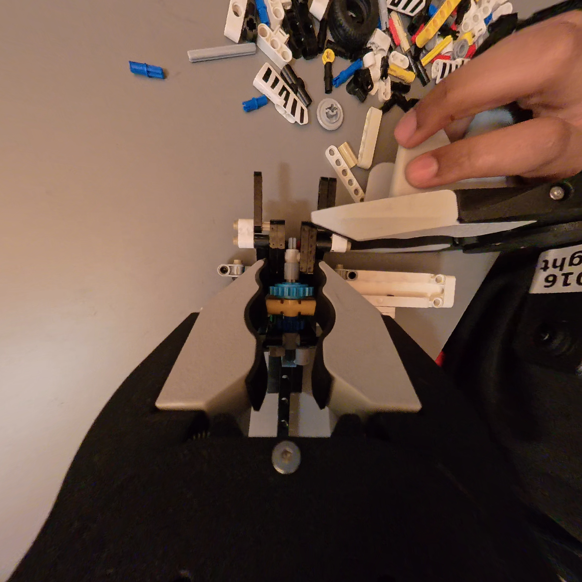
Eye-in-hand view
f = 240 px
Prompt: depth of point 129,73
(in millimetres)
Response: about 132 millimetres

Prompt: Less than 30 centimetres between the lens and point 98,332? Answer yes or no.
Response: yes

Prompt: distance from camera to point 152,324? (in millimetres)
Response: about 156 millimetres

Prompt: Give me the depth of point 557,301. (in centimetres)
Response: about 14.8 centimetres

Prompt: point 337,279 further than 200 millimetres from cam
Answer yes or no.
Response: no

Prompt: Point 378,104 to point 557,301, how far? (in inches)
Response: about 6.8 inches

